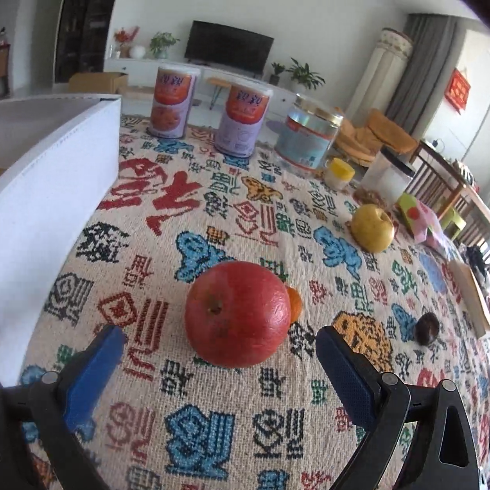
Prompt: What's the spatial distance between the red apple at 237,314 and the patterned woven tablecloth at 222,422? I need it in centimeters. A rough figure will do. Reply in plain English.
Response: ~8 cm

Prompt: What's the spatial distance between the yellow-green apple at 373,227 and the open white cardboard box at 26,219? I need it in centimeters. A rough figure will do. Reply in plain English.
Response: ~35 cm

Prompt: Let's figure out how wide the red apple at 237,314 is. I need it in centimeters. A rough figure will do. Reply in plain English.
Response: Somewhere near 6 cm.

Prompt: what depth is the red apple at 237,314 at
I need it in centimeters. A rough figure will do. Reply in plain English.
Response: About 12 cm from the camera.

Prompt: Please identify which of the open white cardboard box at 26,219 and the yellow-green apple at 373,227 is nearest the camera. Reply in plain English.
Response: The open white cardboard box is nearer.

